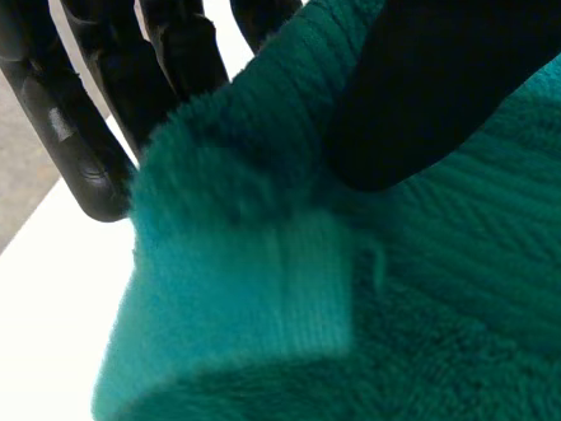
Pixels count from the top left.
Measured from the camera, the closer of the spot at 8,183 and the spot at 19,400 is the spot at 19,400.
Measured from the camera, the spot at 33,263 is 457 mm away.
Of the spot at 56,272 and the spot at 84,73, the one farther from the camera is the spot at 84,73.
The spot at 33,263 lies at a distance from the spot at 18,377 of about 128 mm.
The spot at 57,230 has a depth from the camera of 464 mm.
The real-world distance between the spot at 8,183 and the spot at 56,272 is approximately 165 mm.
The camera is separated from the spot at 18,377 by 361 mm.
